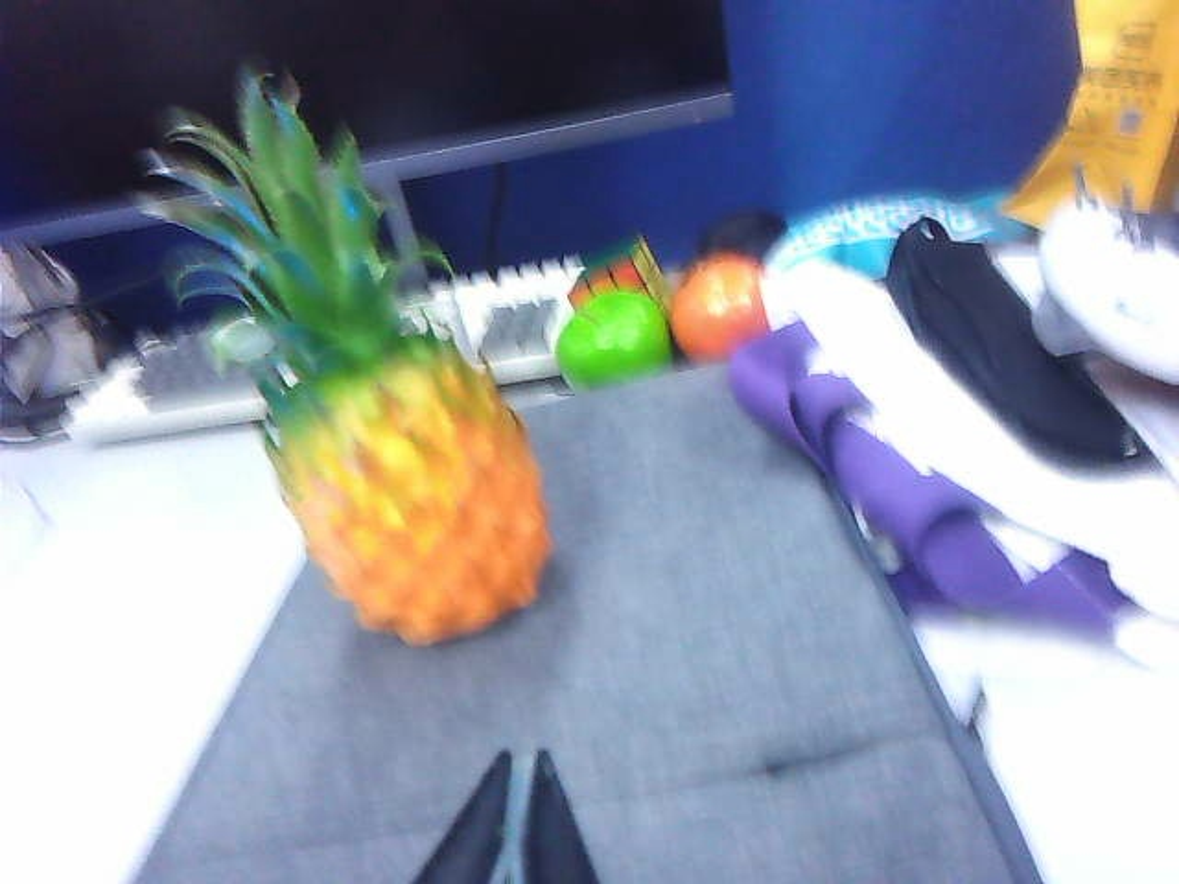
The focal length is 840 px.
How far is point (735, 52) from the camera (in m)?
0.649
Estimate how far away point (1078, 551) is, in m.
0.311
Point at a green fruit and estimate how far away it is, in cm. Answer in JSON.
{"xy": [616, 339], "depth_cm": 54.0}
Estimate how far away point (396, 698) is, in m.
0.336
